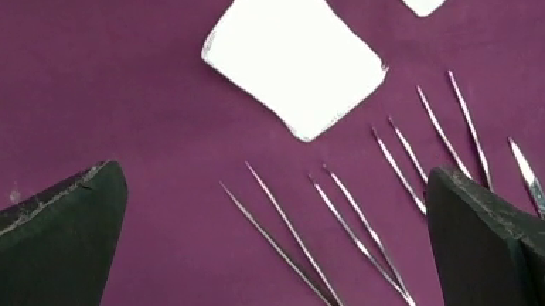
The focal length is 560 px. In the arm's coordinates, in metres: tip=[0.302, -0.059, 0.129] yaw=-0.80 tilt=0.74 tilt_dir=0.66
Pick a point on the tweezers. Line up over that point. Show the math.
Tweezers: pixel (310, 259)
Spot straight below the gripper: (259, 116)
Error right in the picture: about 0.024 m
Error up in the picture: about -0.072 m
Picture right, in the arm's axes = (cos(yaw), sin(yaw)) = (cos(-0.80), sin(-0.80)) = (0.697, -0.717)
Picture up, in the arm's axes = (-sin(yaw), cos(yaw)) = (0.717, 0.697)
Move = error right * picture right + error up * picture up = 0.024 * (0.697, -0.717) + (-0.072) * (0.717, 0.697) = (-0.035, -0.067) m
Goal = tip + move = (0.302, -0.059) + (-0.035, -0.067) = (0.267, -0.126) m
Length of the move = sqrt((-0.035)^2 + (-0.067)^2) = 0.076 m
Lined up before moving (within 0.02 m)? 0.076 >= 0.02, so no
